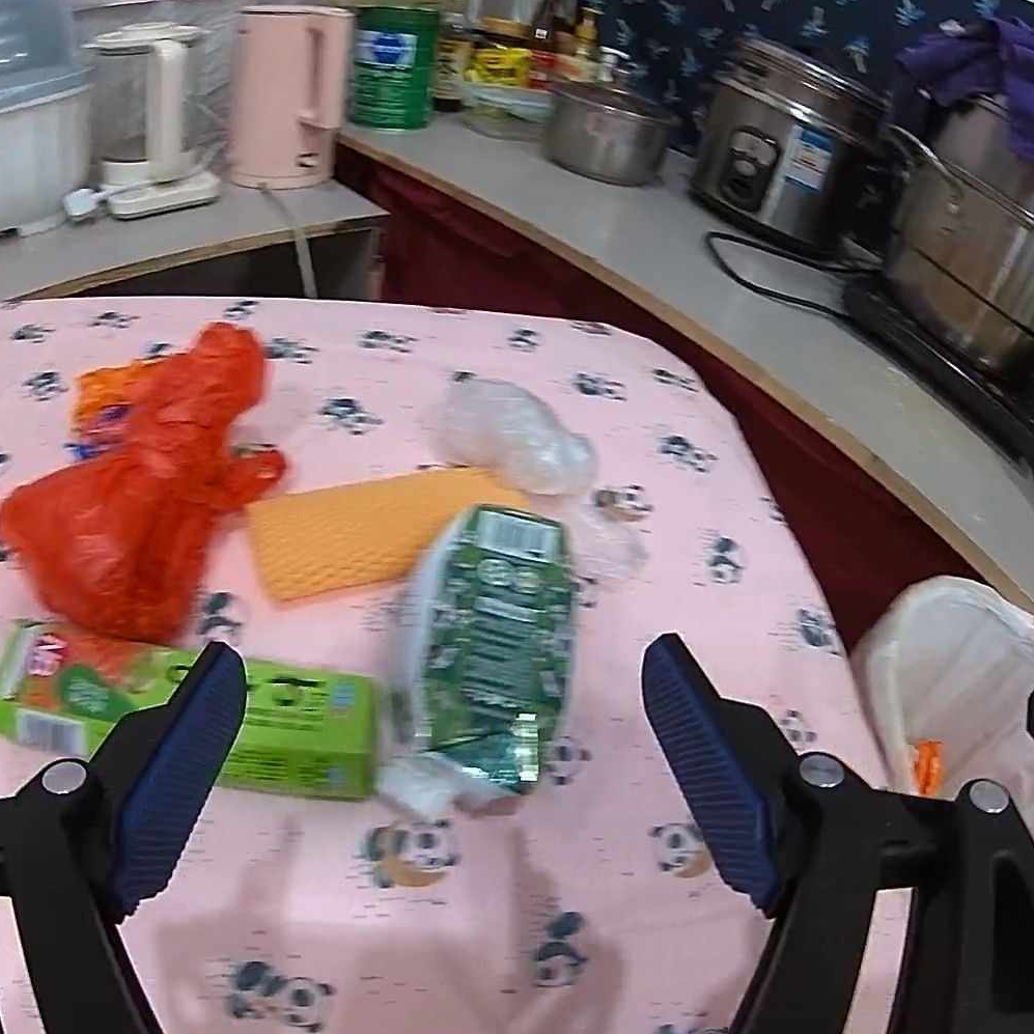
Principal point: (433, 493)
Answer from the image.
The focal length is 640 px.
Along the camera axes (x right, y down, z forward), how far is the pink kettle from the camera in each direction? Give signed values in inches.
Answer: (-7.2, -18.1, 26.3)
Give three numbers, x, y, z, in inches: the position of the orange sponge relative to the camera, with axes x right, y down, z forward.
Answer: (-1.4, 1.1, 11.9)
